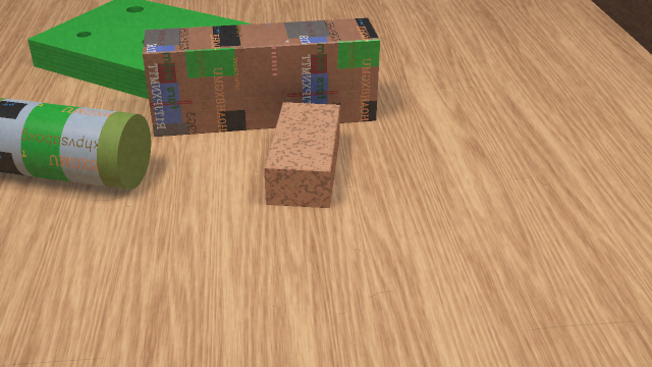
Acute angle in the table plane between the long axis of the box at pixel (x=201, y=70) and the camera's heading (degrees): 81
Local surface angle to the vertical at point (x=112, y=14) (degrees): 90
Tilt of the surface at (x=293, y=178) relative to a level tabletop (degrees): 90
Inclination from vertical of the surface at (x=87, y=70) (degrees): 0
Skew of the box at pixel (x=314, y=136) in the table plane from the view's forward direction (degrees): 5
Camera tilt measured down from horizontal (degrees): 34
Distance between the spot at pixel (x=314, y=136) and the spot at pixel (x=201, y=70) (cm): 10.7
